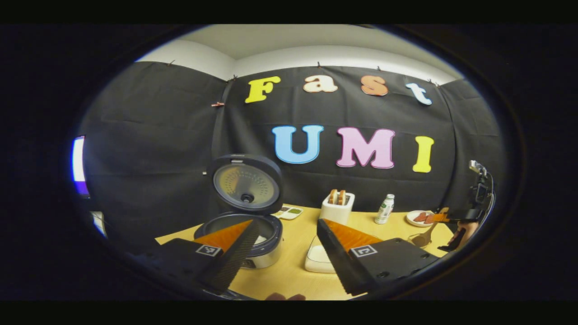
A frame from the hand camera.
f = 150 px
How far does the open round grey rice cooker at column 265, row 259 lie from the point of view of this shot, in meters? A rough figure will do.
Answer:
around 0.27 m
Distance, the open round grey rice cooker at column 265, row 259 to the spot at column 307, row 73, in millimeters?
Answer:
around 1135 mm
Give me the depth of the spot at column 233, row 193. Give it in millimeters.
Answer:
around 445 mm
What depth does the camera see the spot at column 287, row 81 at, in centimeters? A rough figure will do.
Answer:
around 85 cm
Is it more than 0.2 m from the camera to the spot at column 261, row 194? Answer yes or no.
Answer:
yes
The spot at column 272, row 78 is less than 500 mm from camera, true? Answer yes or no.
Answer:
no
